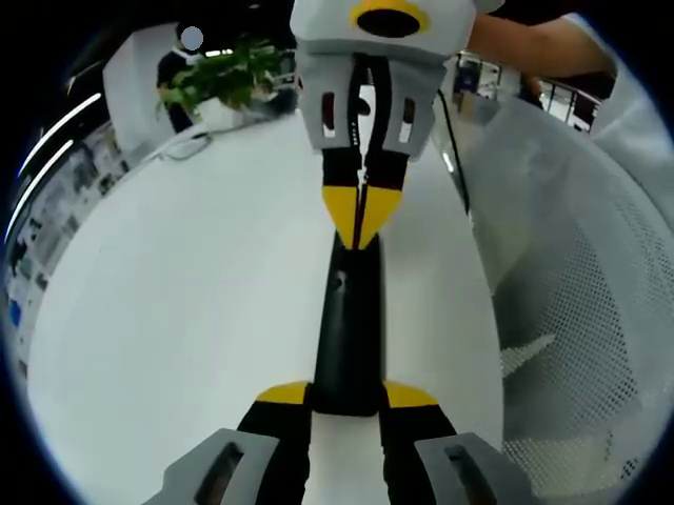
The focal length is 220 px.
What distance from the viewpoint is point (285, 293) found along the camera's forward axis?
0.557 ft

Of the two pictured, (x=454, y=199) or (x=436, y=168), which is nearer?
(x=454, y=199)

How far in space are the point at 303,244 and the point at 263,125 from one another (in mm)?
523

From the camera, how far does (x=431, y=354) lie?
138 mm

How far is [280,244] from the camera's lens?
202 mm

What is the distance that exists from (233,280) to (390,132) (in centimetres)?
16.8

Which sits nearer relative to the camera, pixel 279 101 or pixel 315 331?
pixel 315 331

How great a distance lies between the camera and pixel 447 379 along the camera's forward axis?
0.413 feet

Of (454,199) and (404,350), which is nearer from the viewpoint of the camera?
(404,350)

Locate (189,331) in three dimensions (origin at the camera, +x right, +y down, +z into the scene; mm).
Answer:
(-133, 50, 146)

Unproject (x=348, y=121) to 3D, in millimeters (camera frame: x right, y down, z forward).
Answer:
(0, -87, 108)

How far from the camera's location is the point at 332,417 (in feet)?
0.380

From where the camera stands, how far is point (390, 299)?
16.5cm

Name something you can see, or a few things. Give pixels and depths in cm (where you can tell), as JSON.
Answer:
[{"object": "round white tabletop", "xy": [190, 305], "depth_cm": 16.1}, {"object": "white mesh-backed chair", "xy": [590, 316]}, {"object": "leafy potted plant", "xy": [226, 79]}]

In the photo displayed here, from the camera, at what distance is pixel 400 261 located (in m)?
0.187

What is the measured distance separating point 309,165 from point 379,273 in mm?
217

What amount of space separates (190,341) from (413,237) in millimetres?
219

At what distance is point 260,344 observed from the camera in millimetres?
144
